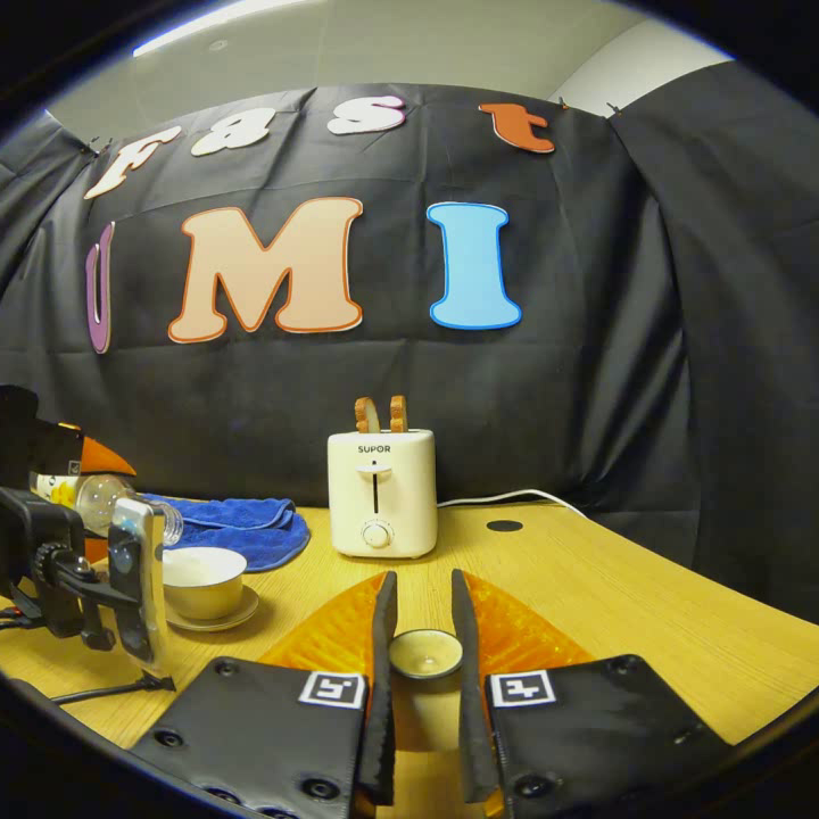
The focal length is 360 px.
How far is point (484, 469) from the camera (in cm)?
67.8
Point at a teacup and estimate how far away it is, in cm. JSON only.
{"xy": [203, 567], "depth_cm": 24.6}
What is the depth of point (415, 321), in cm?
65.1
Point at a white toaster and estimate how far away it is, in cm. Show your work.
Position in the image: (379, 462)
Endpoints: (329, 496), (436, 492)
Span in pixels = √((436 - 329)² + (496 - 492)²) = 107 px
Actual span ≈ 13.3 cm
Distance from the camera = focal length × actual span / span in pixels = 360 × 13.3 / 107 = 44.7 cm
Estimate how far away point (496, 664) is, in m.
0.072
